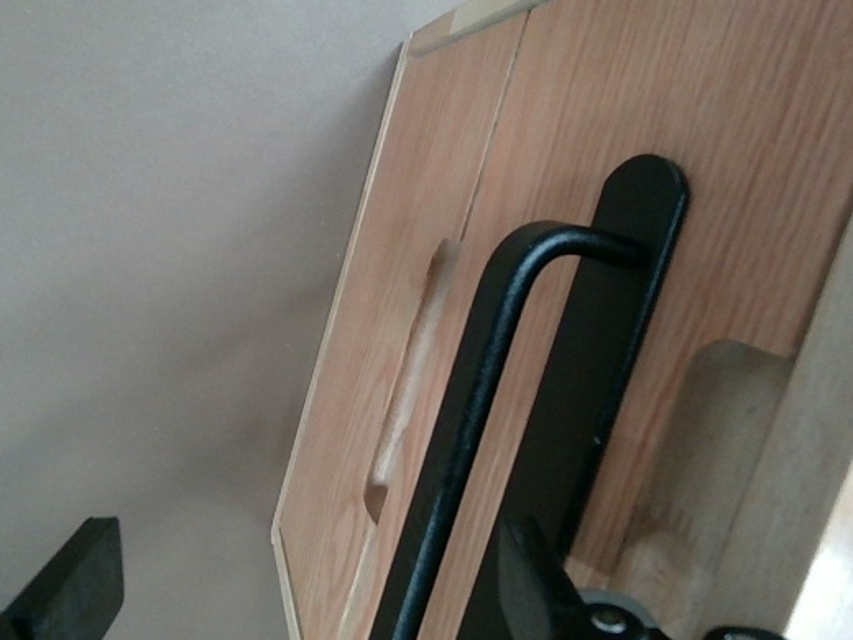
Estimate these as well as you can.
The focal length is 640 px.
how far do my fingers have to go to hit the handle at (479, 413), each way
Answer in cm.
4.0 to the right, 2.9 up, 2.0 back
